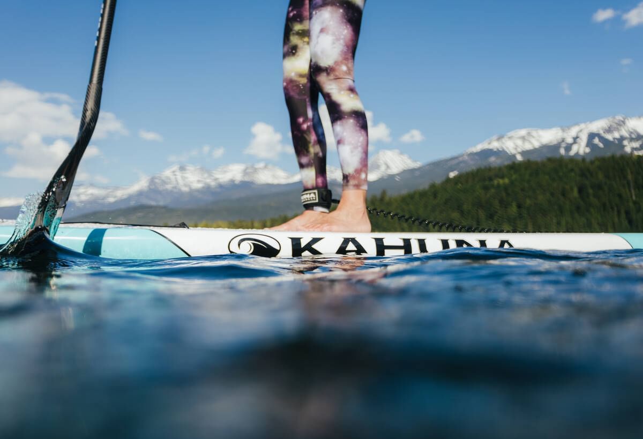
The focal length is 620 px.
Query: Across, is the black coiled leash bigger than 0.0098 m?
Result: Yes
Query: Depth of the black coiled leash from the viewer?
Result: 1.92 m
